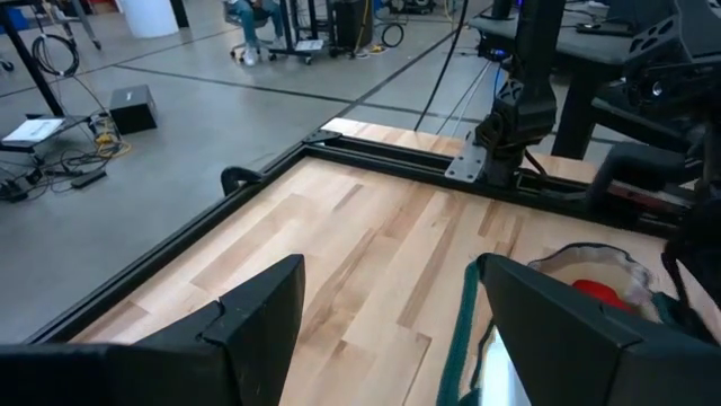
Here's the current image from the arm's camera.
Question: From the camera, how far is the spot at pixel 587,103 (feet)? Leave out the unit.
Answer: 2.5

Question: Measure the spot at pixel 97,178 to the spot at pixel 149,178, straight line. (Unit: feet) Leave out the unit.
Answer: 1.2

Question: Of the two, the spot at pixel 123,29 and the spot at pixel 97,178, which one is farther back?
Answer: spot at pixel 123,29

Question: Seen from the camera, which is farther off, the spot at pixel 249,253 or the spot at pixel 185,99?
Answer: spot at pixel 185,99

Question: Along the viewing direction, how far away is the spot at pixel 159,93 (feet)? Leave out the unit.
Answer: 12.7

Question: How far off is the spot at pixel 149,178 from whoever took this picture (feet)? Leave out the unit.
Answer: 8.1

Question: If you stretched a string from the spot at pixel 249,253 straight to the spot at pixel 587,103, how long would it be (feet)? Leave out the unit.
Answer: 2.4

